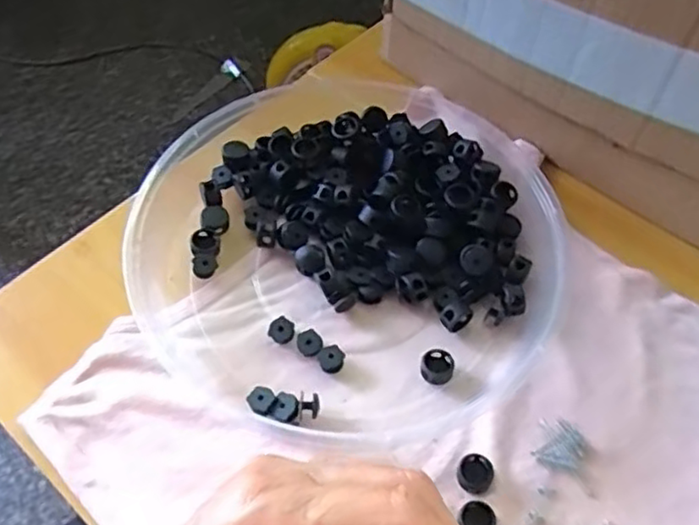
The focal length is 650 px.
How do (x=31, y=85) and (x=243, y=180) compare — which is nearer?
(x=243, y=180)

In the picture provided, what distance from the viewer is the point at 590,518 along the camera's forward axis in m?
0.310

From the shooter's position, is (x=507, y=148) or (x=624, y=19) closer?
(x=624, y=19)

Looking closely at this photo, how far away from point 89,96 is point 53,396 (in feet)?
3.164

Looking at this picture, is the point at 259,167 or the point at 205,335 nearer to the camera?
the point at 205,335

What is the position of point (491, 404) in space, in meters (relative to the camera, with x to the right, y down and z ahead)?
(0.073, 0.073, 0.338)

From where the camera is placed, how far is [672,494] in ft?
1.036

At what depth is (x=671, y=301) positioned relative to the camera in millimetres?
374

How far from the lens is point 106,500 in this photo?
0.310 metres

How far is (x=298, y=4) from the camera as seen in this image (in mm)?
1268

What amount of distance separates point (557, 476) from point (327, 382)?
123 mm

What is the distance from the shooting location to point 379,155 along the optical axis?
1.329 feet

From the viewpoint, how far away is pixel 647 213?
410 mm

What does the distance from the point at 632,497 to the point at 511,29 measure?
10.23 inches

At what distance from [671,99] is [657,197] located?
7.4 centimetres

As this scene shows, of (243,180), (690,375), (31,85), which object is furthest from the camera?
(31,85)

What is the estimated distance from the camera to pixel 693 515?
1.020 feet

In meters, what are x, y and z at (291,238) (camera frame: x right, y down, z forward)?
(-0.034, -0.014, 0.379)

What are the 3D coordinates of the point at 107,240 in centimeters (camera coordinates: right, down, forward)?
(-14.7, -1.3, 39.9)

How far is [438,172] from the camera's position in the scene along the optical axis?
399mm

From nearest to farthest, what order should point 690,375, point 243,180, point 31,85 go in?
point 690,375 < point 243,180 < point 31,85

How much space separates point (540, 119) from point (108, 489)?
325mm

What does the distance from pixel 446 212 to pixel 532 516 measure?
164 mm
